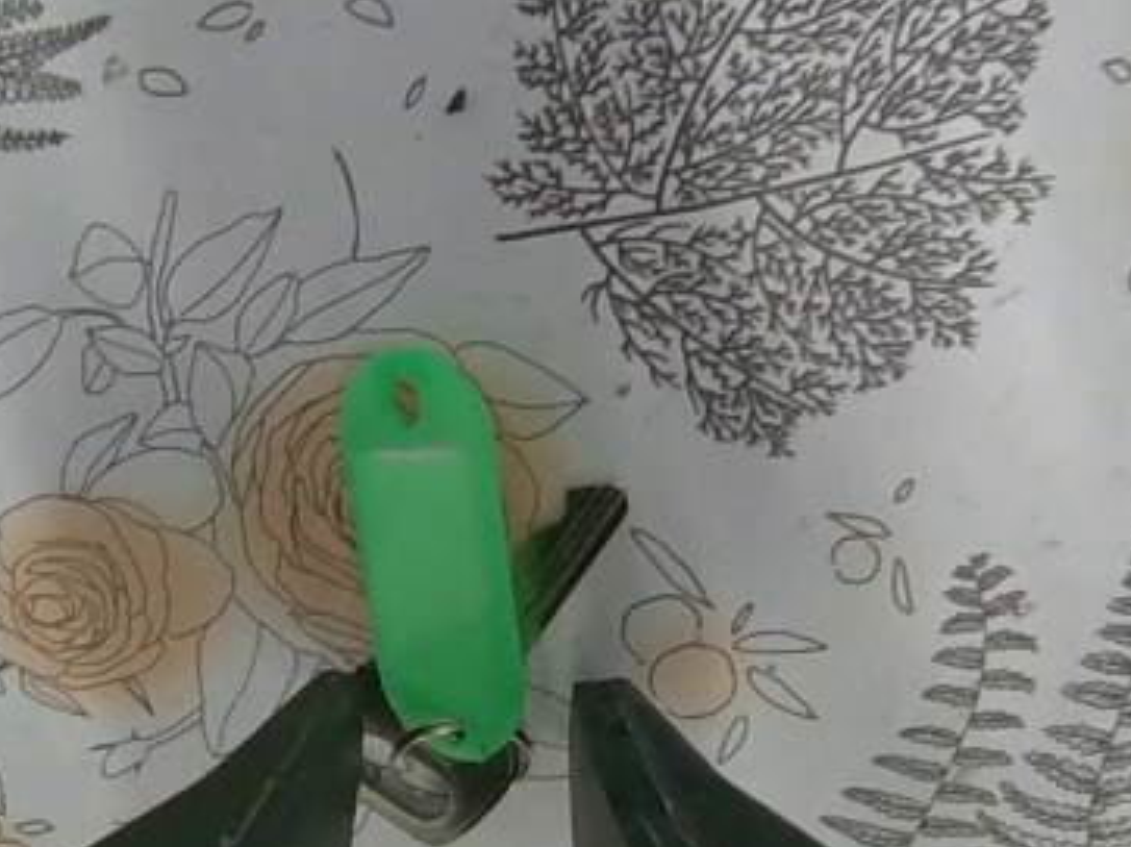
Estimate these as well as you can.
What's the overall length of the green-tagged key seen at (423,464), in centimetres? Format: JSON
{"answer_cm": 4.9}

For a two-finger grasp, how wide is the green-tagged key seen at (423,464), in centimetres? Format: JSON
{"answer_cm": 1.7}

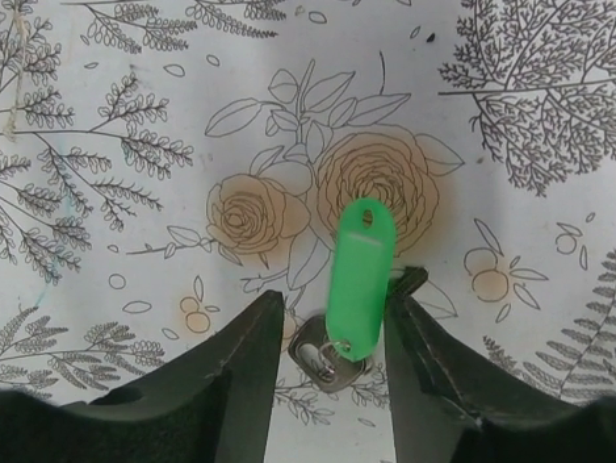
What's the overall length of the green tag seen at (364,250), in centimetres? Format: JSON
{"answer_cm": 4.6}

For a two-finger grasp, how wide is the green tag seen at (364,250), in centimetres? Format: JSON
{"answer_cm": 1.6}

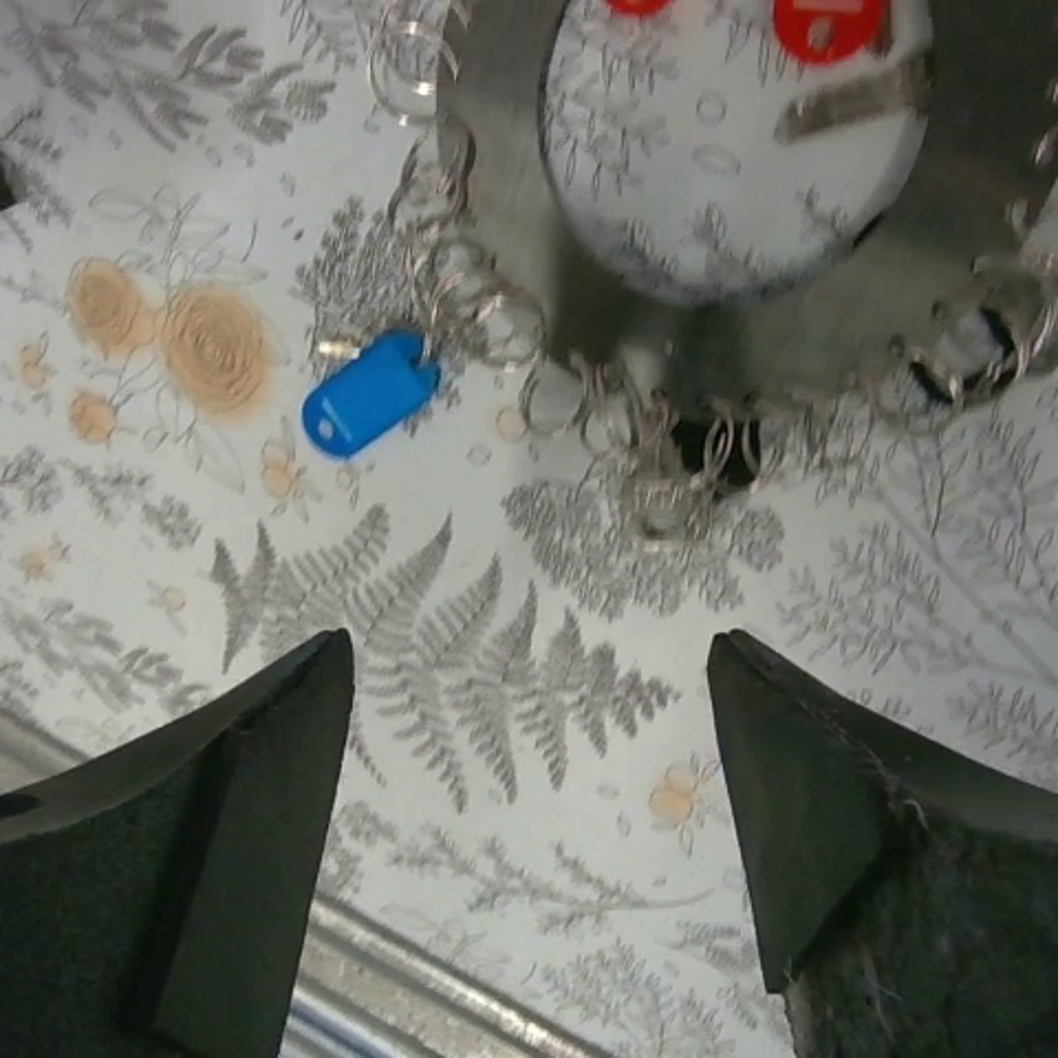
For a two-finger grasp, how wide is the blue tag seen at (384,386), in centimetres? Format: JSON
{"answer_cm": 2.2}

